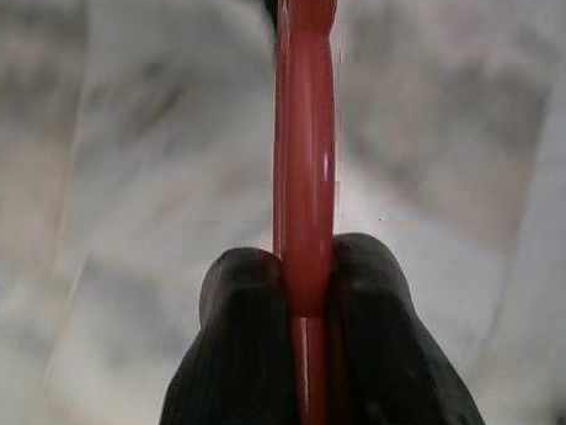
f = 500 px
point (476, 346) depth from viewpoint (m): 0.628
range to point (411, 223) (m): 0.667
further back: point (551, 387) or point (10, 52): point (10, 52)
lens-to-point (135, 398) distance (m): 0.630
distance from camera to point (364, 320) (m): 0.068
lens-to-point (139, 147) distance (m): 0.730
